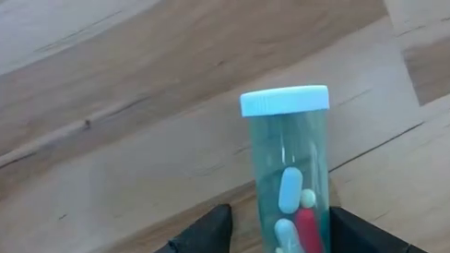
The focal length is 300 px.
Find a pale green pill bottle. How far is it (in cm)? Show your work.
Position in the image: (289, 185)
Edge pixels: (256, 189), (327, 188)
Apparent size = √((327 − 256)² + (189 − 188)²) = 71 px
Physical size ≈ 2.5 cm
Depth = focal length × physical size ÷ apparent size = 300 × 2.5 ÷ 71 = 10.6 cm
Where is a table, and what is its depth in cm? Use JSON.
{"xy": [98, 138], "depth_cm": 11.6}
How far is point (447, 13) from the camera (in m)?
0.113
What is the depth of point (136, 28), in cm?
11.1
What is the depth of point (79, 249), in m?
0.122
